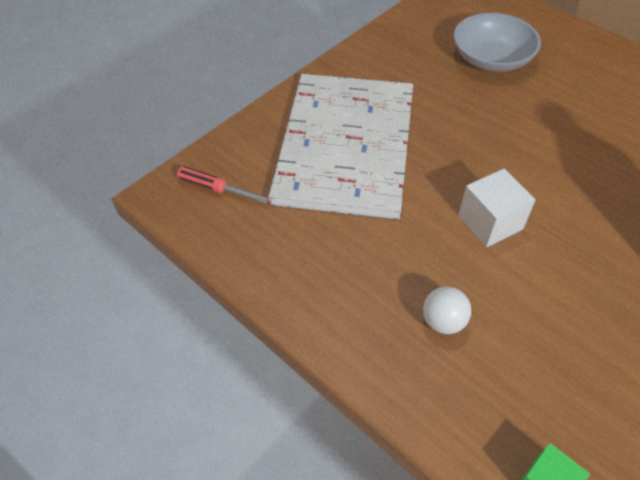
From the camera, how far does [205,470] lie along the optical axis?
1.258 m

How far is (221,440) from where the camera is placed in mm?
1294

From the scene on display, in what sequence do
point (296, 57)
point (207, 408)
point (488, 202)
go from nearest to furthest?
point (488, 202)
point (207, 408)
point (296, 57)

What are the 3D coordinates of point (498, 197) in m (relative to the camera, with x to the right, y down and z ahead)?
(0.164, -0.039, 0.553)

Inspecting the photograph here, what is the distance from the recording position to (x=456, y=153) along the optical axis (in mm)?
648

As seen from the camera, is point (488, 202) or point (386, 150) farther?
point (386, 150)

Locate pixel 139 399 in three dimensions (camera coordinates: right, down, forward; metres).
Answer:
(-0.405, 0.358, 1.351)

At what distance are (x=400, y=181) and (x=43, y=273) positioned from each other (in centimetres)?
124.4

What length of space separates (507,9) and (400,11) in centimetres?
14.3

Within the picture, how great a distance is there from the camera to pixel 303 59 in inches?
81.09

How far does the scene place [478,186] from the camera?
0.561 m

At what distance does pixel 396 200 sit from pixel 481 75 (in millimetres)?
236

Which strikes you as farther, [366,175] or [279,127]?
[279,127]

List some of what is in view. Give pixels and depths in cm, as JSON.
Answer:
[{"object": "screwdriver", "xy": [212, 183], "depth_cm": 60.9}, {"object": "book", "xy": [345, 147], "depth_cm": 63.9}]

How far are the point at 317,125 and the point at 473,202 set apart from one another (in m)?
0.197

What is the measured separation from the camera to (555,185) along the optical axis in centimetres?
61.9

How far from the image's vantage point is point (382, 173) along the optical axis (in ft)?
2.021

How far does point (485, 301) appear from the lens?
53.9 cm
